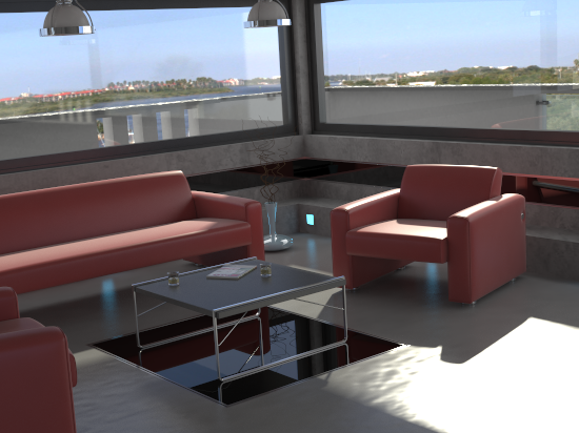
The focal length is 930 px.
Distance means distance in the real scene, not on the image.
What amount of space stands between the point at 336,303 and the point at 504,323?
130 centimetres

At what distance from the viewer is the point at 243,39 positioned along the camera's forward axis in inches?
380

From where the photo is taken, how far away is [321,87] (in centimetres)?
1002

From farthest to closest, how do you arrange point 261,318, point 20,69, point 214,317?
point 20,69 → point 261,318 → point 214,317

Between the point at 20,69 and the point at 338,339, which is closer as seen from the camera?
the point at 338,339

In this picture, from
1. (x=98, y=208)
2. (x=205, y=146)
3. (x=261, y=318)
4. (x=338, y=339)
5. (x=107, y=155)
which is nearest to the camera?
(x=338, y=339)

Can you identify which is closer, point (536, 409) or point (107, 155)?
point (536, 409)

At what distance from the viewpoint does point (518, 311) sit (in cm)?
650

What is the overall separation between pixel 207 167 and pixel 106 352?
3.55 m

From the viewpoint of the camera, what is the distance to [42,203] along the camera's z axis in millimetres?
7395

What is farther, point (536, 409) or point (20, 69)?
point (20, 69)

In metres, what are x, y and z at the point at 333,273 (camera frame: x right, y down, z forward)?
(0.34, 0.45, 7.27)

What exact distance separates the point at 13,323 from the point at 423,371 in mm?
2326

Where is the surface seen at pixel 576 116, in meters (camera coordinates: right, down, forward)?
(2.34, -0.82, 7.67)

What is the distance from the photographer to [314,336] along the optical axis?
6189mm

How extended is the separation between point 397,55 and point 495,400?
192 inches

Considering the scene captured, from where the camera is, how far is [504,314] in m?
6.44

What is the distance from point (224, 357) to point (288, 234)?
386 cm

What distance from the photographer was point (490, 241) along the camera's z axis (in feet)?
22.2

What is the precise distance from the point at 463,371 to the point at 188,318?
2.22 m

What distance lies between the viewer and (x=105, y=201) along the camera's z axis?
304 inches

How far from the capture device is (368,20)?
30.6 ft

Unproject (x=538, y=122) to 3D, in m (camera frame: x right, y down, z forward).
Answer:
(2.11, -0.80, 7.96)
